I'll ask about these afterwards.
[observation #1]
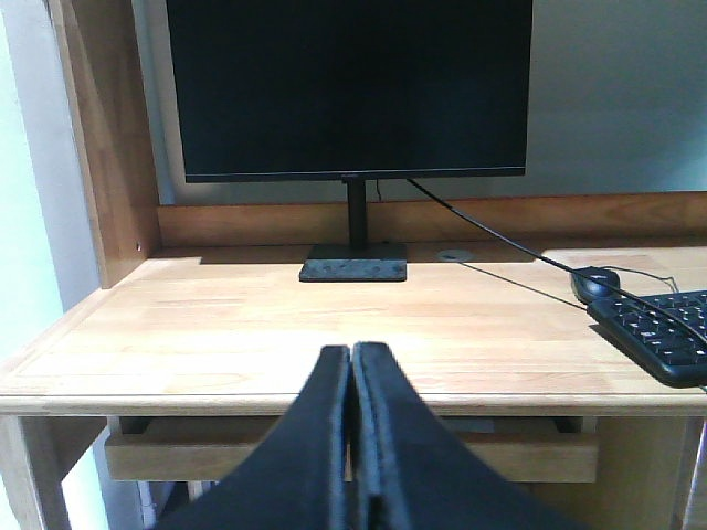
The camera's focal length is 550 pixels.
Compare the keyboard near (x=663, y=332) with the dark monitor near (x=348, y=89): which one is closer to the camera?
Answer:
the keyboard
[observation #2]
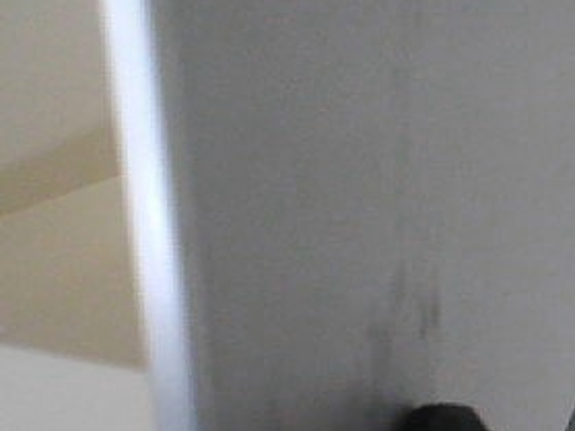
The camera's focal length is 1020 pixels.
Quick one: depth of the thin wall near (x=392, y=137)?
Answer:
11.2 cm
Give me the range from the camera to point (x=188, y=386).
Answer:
7.9 cm
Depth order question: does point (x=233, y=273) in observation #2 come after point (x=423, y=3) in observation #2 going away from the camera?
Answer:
no
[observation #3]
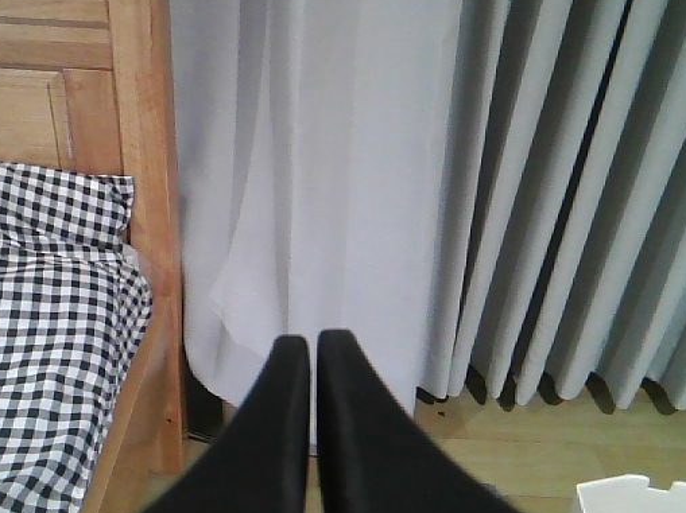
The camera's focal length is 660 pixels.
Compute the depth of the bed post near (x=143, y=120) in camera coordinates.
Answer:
86.3 cm
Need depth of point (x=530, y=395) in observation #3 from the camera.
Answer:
141.1 cm
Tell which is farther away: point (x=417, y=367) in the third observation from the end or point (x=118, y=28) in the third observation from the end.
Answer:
point (x=118, y=28) in the third observation from the end
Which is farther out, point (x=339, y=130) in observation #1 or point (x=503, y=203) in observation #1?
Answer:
point (x=503, y=203) in observation #1
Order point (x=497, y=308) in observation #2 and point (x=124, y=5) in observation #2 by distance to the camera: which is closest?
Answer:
point (x=124, y=5) in observation #2
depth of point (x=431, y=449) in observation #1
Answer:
7.7 cm
